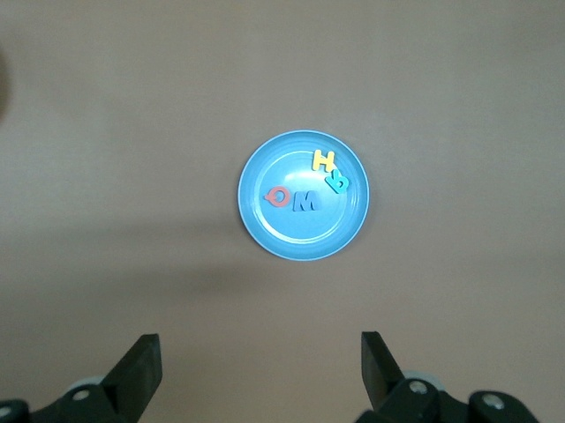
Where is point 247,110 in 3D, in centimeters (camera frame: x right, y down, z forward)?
(-5.7, -16.0, 53.3)

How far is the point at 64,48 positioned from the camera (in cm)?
52.2

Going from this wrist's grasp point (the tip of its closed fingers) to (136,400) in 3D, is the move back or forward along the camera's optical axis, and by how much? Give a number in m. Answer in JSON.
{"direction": "back", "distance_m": 0.040}

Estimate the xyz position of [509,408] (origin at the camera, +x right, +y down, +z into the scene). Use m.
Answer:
(0.061, 0.053, 0.091)

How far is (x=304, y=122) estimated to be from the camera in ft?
1.758

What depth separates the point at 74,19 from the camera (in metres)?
0.519

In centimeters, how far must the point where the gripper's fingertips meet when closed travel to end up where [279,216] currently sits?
38.0

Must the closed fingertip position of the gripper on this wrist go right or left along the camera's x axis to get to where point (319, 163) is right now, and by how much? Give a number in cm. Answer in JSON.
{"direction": "right", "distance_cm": 6.5}

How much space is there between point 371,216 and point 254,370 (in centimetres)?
31.6

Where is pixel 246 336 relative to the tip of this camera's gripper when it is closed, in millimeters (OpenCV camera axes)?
(-50, 142, 391)

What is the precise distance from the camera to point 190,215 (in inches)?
21.30

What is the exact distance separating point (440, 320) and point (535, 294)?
0.532 feet

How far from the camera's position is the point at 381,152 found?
1.774 feet

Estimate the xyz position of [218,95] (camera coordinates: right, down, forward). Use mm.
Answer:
(-103, -183, 531)

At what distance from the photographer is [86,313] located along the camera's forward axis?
54.9 centimetres

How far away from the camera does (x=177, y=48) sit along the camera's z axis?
0.525m

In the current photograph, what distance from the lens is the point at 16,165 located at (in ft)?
1.744

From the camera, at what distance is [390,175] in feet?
1.781

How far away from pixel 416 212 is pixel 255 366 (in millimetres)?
362

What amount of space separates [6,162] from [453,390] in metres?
0.813

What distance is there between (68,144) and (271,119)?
1.053 ft

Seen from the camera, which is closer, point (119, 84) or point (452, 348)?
point (119, 84)

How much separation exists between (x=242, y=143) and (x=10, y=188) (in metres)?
0.373
